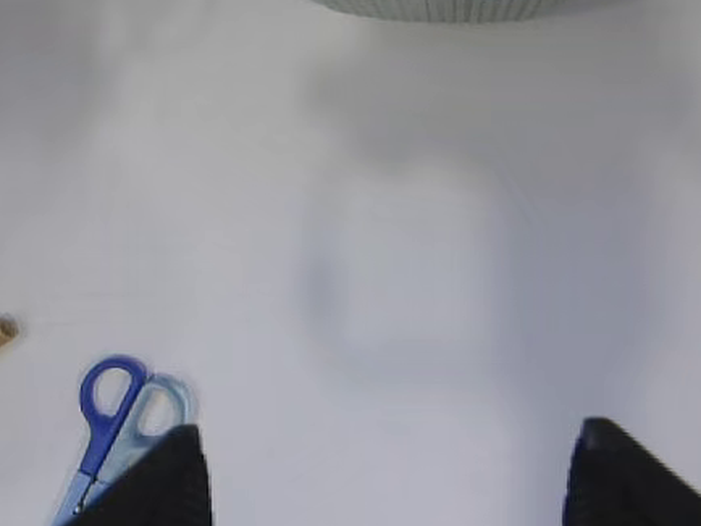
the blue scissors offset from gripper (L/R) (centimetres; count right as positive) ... -11.9
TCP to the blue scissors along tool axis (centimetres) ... 21.0
